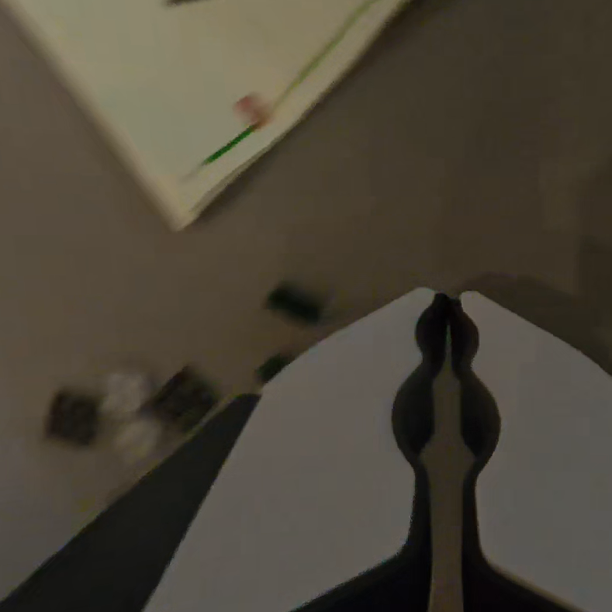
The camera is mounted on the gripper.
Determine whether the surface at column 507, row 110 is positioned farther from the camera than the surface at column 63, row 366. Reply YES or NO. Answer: NO
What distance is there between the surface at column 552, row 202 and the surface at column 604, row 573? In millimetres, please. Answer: 129
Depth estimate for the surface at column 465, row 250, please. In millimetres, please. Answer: 178
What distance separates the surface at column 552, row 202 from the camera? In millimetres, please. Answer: 169
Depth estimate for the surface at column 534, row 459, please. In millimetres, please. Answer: 78
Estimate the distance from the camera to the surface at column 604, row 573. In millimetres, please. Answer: 62
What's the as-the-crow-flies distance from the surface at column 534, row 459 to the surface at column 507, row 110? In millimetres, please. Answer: 131
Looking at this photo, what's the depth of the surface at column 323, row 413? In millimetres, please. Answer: 92
